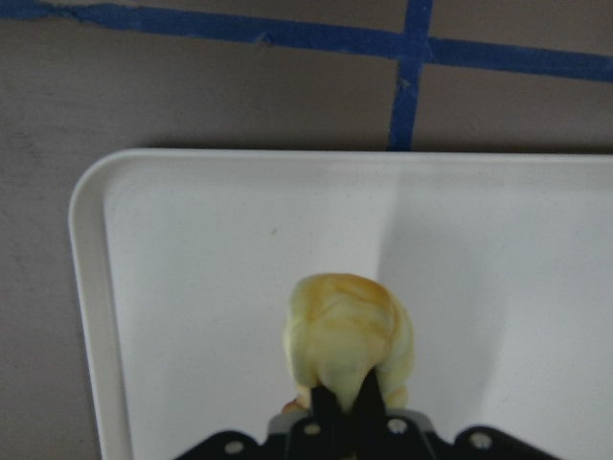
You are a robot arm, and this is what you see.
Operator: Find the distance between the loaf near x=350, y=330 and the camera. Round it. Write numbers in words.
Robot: five inches
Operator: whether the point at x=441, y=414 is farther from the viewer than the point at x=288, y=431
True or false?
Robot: true
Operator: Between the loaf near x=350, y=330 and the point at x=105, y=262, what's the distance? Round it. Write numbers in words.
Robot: five inches
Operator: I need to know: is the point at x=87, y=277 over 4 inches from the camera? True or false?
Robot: true
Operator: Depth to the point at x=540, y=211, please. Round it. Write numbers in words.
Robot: eight inches
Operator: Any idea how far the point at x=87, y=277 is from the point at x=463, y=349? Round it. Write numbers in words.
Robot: seven inches
